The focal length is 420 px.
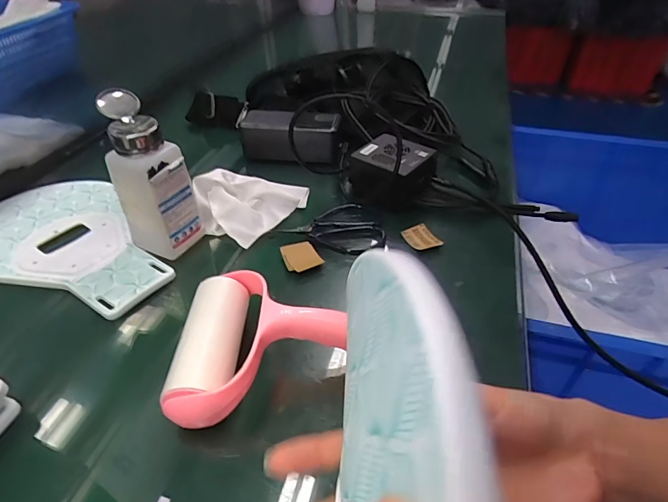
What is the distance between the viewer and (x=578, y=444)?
206 millimetres

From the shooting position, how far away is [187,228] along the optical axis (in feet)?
1.360

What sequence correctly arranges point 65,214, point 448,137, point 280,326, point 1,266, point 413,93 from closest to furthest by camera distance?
point 280,326
point 1,266
point 65,214
point 448,137
point 413,93

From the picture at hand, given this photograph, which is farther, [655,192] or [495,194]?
[655,192]

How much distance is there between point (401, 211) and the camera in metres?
0.471

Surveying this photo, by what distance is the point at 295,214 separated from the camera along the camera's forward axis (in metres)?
0.484

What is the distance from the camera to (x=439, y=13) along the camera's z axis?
1224 mm

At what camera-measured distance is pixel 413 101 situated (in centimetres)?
62.3

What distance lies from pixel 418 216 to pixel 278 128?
0.212 metres

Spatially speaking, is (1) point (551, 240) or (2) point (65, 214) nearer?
(2) point (65, 214)

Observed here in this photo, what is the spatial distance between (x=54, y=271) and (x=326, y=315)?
279mm

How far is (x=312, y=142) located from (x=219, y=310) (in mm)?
289

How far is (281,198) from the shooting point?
475 mm

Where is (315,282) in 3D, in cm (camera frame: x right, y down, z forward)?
(-1.8, 3.0, 39.6)

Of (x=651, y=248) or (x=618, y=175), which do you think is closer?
(x=651, y=248)

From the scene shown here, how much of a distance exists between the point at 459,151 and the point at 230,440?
433 mm

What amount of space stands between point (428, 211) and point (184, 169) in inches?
10.19

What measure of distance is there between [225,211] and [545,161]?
0.594 m

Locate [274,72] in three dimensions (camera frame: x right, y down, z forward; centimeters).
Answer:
(-9.4, -28.0, 66.1)

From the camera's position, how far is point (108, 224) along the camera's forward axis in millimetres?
453

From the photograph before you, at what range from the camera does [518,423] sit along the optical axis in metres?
0.192

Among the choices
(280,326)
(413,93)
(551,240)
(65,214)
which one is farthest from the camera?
(551,240)

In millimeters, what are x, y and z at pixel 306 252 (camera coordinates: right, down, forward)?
(-28, 1, 421)
